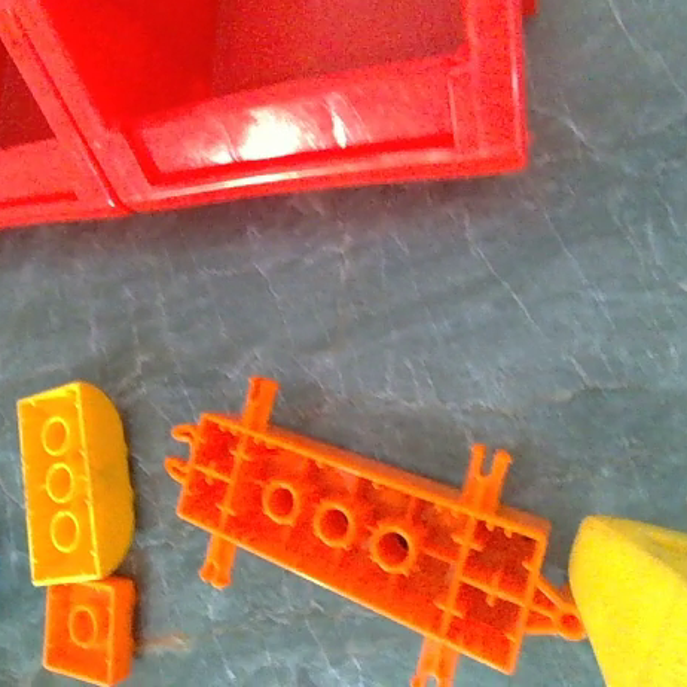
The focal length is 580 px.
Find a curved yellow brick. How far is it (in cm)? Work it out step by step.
Position in the image: (72, 478)
Endpoints: (69, 384), (85, 580)
Apparent size = √((85 − 69)² + (580 − 384)²) = 197 px
Real size ≈ 6.4 cm
Depth = focal length × real size / apparent size = 580 × 6.4 / 197 = 18.8 cm
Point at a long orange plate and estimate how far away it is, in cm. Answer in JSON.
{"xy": [368, 531], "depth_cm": 15.1}
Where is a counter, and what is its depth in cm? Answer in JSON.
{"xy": [629, 271], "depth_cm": 14.5}
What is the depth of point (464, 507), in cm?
13.4
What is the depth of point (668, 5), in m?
0.148
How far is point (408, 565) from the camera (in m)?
0.138
